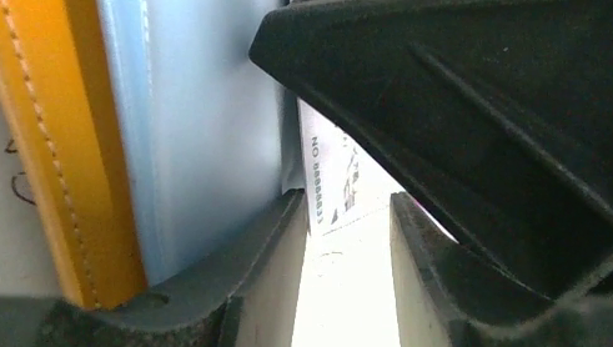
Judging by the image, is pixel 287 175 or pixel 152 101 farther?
pixel 287 175

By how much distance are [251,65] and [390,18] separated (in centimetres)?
3.5

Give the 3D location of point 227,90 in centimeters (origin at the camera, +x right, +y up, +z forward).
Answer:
(-1.6, 1.7, 11.0)

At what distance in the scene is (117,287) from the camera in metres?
0.097

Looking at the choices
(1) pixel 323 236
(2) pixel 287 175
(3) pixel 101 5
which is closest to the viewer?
(3) pixel 101 5

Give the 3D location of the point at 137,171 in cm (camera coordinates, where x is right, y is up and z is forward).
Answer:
(-2.7, 0.0, 8.9)

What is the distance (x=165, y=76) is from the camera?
0.299 feet

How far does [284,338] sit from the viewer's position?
0.430 feet

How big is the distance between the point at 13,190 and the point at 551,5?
8.8 cm

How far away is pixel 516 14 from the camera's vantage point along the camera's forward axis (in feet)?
0.280

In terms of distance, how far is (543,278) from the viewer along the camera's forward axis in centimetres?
9.9

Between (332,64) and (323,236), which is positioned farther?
(323,236)

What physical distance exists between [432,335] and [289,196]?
0.060 meters

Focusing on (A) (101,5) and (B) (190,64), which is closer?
(A) (101,5)

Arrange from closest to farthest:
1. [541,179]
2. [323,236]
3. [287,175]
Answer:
[541,179], [287,175], [323,236]

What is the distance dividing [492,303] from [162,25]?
0.066m

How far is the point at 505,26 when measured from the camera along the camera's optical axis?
0.286ft

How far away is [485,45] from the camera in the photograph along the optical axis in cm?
9.1

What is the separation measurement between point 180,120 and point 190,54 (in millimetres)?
12

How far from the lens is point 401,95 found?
0.335 feet

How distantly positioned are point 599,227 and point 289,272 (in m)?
0.071

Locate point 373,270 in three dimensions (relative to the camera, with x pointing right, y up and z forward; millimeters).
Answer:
(29, -41, 232)

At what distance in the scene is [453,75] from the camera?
0.311 ft
